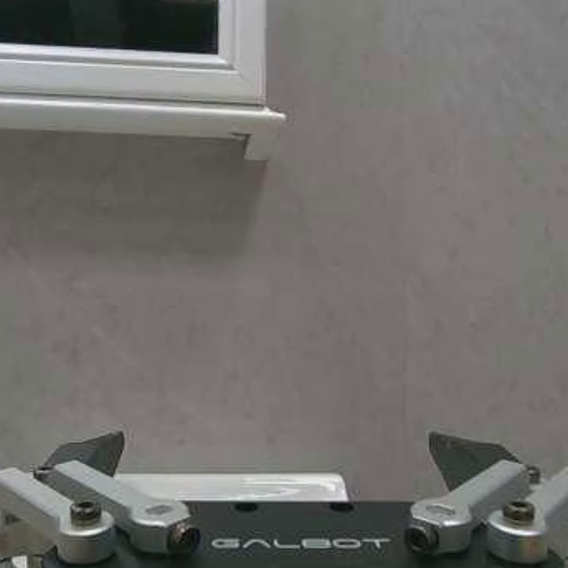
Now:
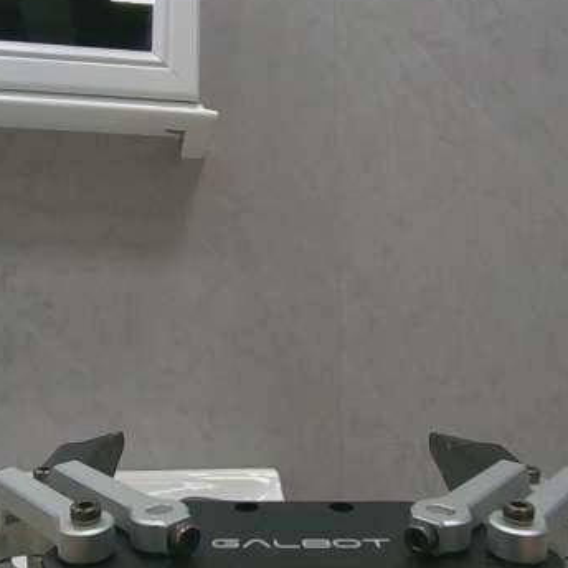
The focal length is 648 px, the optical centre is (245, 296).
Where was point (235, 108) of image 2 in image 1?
[300, 108]
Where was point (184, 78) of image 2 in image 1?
[250, 81]
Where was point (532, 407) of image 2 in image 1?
out of view
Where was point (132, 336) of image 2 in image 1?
[197, 339]
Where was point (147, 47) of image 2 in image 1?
[213, 49]
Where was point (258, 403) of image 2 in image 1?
[322, 407]
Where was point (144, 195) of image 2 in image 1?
[208, 198]
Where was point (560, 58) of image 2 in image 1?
out of view
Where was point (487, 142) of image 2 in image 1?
[559, 139]
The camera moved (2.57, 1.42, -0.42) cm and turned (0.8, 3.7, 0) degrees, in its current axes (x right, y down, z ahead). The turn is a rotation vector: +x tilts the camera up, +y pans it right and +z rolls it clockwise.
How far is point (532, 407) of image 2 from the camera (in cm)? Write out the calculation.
In image 1: out of view, so can't triangulate
Depth by eye: about 78.3 cm
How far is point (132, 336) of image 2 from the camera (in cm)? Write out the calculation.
In image 1: (197, 339)
Lens distortion: small
With the camera's turn undone = (197, 339) rotated by (-0.8, -3.7, 0) degrees = (155, 348)
Shift in x = 155 - 132 = 23 px
Pixels from centre = 155 - 245 = -90 px
Depth = (focal length * move right - pixels from centre * move ahead) / shift = (648 * 2.57 - (-90) * (-0.42)) / 23 = (1665.36 - 37.8) / 23 = 1627.56 / 23 = 70.8 cm
